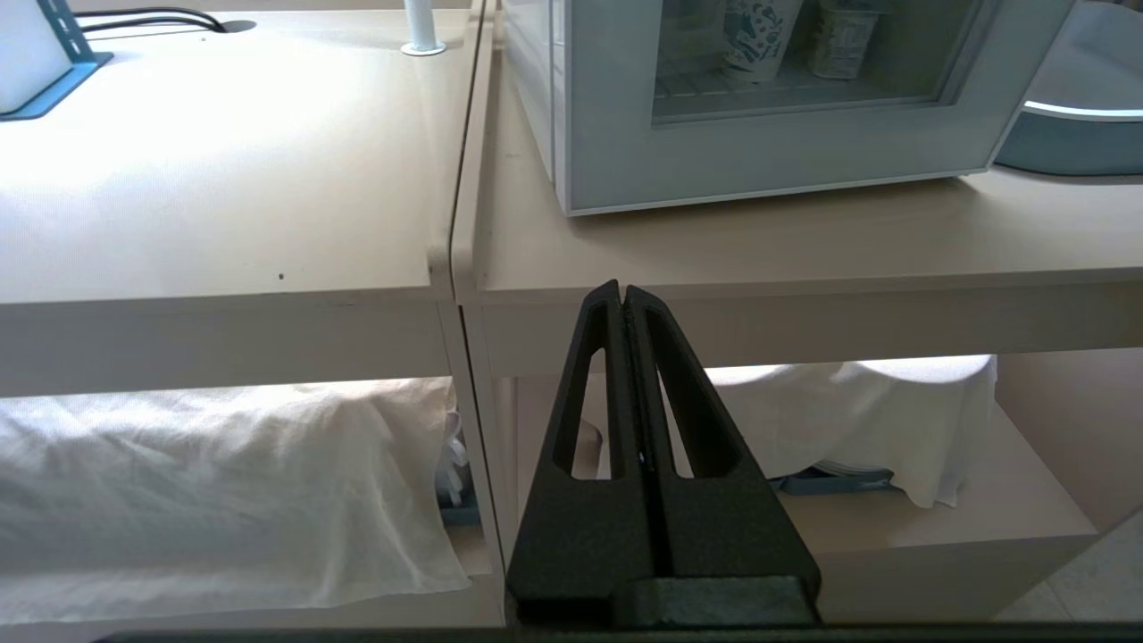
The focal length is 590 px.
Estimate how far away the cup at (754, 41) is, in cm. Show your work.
Actual size: about 5.4 cm
Edges: (725, 41), (788, 41)
Size in the image = 788 - 725 = 63 px
Distance = focal length * actual size / size in the image = 590 * 5.4 / 63 = 50.6 cm
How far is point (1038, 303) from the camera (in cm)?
45.4
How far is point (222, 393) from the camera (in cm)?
70.6
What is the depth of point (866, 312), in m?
0.446
